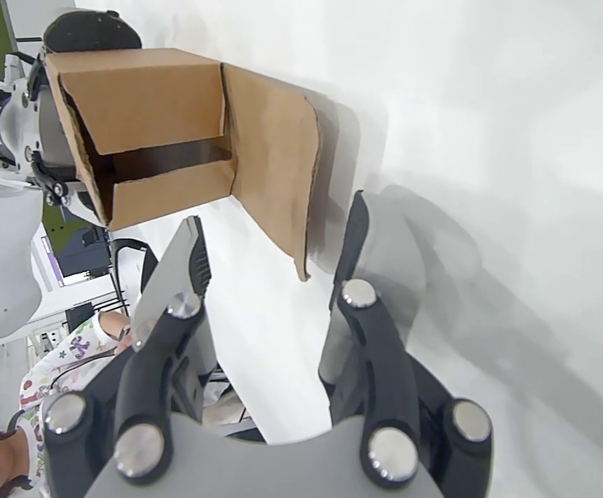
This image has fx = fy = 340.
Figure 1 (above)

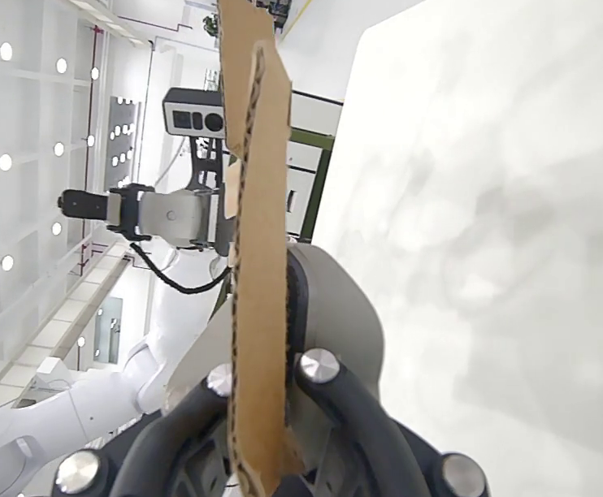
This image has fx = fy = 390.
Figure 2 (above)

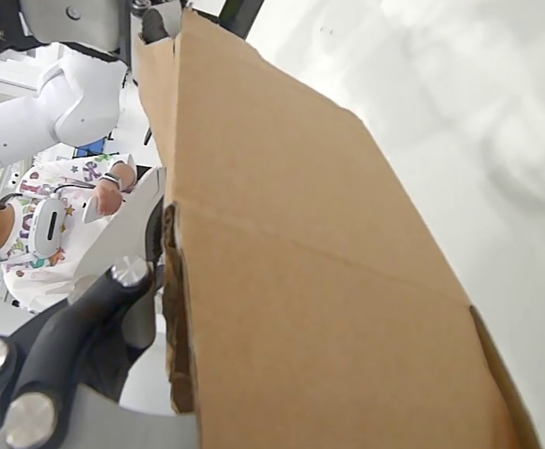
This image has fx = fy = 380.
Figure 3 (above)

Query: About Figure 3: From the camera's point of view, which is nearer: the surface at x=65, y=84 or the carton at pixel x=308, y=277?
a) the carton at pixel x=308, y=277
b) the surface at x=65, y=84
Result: a
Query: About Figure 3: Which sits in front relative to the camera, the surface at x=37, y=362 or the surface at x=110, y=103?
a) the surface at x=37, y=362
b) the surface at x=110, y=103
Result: a
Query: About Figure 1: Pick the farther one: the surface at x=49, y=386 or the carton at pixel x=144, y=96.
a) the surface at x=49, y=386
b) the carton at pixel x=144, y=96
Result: a
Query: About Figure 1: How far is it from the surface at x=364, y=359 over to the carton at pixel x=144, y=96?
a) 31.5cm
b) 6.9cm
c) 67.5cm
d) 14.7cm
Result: d
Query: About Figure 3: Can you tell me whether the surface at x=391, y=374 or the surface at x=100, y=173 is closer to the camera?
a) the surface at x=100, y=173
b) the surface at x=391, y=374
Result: b
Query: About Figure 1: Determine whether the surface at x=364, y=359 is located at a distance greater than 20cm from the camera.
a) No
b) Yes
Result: a
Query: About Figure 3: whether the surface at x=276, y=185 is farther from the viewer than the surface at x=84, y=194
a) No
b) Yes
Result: a
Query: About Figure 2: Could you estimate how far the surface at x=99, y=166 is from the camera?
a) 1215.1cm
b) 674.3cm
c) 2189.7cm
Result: b
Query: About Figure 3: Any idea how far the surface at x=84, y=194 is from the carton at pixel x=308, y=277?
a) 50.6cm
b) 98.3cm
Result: b
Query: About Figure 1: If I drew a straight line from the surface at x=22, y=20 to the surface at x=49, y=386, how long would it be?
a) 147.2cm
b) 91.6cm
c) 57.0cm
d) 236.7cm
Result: b
